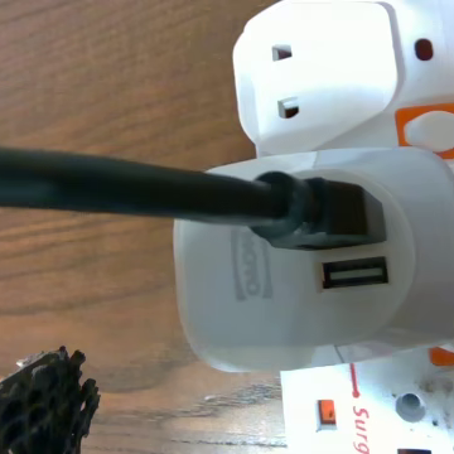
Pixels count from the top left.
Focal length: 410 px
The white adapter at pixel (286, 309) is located 0.020 m from the end effector's fingertips.
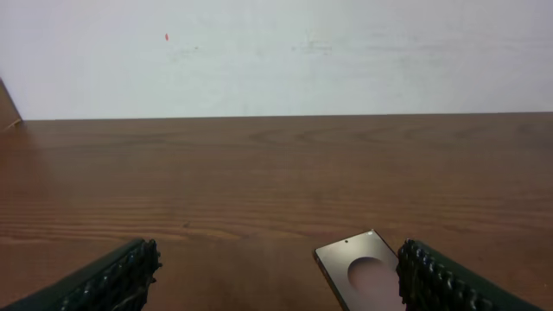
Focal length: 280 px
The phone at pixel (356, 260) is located 0.217 m from the end effector's fingertips.
